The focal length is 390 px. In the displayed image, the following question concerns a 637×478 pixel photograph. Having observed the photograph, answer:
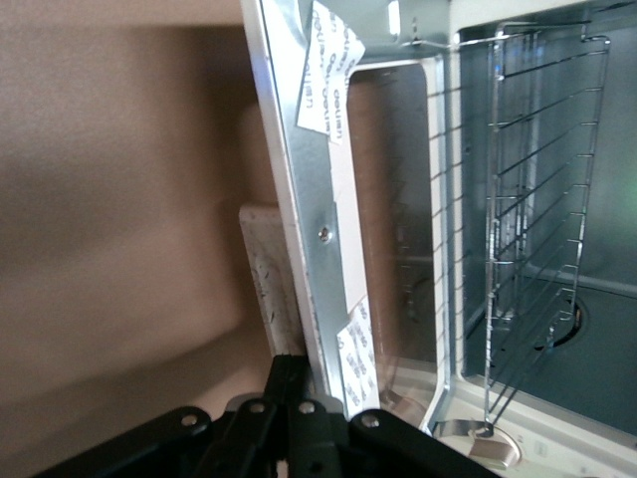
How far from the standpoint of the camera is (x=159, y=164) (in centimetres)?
15.1

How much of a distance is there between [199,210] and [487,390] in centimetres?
25.7

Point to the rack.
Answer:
(537, 199)

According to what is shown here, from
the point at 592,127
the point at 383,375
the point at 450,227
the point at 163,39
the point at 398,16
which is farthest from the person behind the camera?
the point at 592,127

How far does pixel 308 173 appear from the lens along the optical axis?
0.381 ft

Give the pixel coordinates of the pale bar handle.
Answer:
(264, 274)

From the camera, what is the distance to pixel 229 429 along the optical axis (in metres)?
0.097

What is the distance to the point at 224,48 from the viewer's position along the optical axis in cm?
16.3

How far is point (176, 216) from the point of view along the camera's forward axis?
0.159 m

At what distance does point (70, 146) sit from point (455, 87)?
0.196 m

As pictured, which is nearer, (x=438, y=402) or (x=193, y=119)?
(x=193, y=119)

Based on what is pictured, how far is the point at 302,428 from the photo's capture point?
9.7cm

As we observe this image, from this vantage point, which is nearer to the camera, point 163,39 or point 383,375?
point 163,39

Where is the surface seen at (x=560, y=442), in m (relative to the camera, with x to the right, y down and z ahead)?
(0.166, 0.142, 0.266)

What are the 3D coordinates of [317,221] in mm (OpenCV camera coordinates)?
(-2, -6, 121)

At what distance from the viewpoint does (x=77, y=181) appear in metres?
0.131

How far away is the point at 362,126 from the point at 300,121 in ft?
0.338

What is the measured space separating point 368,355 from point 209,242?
0.085m

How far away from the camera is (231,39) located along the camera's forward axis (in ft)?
0.540
